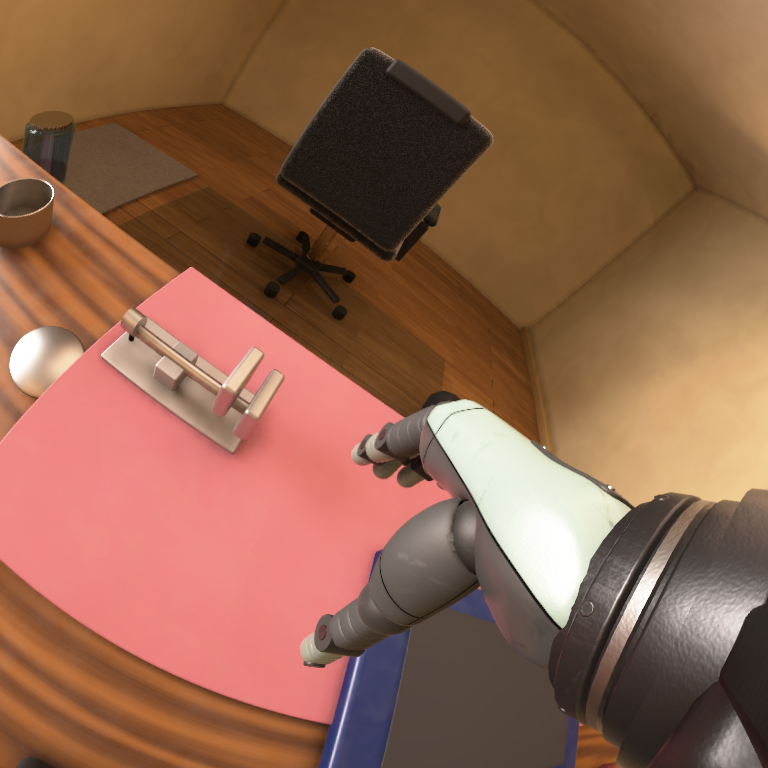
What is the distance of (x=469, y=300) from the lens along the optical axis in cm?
341.6

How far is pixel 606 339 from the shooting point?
2719 mm

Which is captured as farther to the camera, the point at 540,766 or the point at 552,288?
the point at 552,288

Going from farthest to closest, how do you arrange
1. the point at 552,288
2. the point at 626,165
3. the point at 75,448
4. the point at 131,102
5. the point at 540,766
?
the point at 552,288 > the point at 626,165 > the point at 131,102 > the point at 540,766 > the point at 75,448

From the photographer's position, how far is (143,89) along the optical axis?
1.73 m

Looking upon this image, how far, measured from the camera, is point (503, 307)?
3.85 metres

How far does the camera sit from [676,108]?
1.60m

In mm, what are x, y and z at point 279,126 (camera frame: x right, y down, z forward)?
(-1064, -2622, 2970)

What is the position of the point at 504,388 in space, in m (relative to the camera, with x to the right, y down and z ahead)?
(0.956, 0.036, 2.791)

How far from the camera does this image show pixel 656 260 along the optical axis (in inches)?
101.04

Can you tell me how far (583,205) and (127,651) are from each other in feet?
13.17

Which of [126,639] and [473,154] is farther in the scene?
[473,154]

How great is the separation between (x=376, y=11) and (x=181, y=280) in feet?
11.85

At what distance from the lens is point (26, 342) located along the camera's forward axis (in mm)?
272

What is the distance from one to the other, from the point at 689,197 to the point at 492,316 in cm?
258.8

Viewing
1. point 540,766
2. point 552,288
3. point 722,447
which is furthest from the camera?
point 552,288

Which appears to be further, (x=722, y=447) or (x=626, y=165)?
(x=626, y=165)

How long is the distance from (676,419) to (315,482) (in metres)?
2.31

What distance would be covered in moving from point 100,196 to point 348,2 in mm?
2892

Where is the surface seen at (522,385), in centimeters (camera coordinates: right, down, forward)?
(122.7, 1.3, 307.6)

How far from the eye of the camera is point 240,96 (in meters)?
2.77

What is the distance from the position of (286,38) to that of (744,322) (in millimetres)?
4493

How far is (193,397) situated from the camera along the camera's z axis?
0.39m
